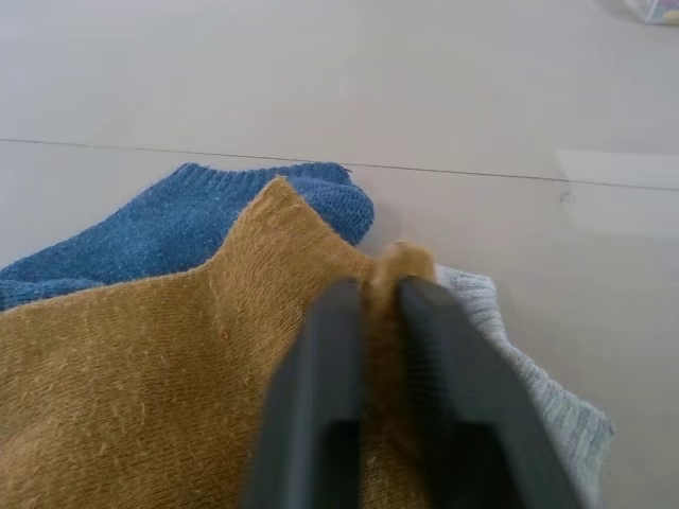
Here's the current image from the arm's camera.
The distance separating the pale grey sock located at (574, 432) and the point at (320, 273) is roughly 0.074 m.
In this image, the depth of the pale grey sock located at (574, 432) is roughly 0.101 m.
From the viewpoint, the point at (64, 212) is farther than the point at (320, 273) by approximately 0.068 m.
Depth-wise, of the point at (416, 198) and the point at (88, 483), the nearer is the point at (88, 483).
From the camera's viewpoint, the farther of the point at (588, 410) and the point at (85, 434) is the point at (588, 410).
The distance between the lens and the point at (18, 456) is 0.078 m.
